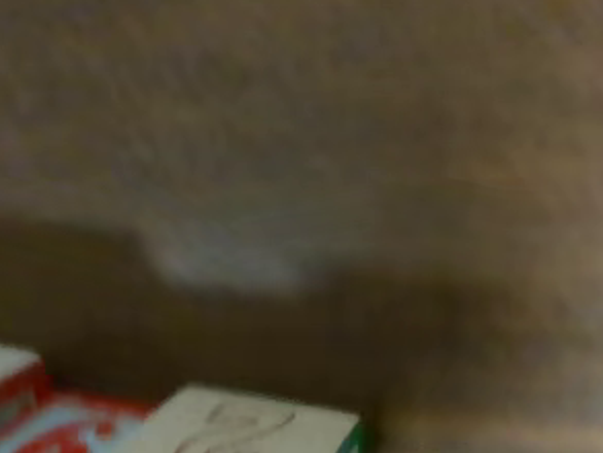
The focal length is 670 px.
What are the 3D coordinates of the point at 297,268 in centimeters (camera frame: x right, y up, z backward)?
(0.0, -0.6, -10.0)

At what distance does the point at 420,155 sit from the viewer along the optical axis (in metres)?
0.089

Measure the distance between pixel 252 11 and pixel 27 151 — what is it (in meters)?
0.047

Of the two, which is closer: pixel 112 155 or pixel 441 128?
pixel 441 128

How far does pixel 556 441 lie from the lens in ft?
0.294

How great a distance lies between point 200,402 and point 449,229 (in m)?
0.049

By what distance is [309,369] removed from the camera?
0.340 ft

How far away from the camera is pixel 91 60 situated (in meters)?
0.107

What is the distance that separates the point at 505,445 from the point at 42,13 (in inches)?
3.74

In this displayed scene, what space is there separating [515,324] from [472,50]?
36mm

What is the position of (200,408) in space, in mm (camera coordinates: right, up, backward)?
(-16, -29, -105)

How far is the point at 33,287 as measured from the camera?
0.123 meters

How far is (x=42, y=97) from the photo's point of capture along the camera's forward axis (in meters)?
0.112

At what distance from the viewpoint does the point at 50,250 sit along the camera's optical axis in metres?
0.119

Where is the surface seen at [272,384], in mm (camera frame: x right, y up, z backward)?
(-4, -25, -107)

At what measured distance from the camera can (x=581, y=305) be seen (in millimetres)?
84

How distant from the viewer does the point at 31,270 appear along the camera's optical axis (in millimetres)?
122

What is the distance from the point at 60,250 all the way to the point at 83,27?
3.7 cm

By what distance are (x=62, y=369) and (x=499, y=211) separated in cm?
8.4

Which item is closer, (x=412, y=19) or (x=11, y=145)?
(x=412, y=19)
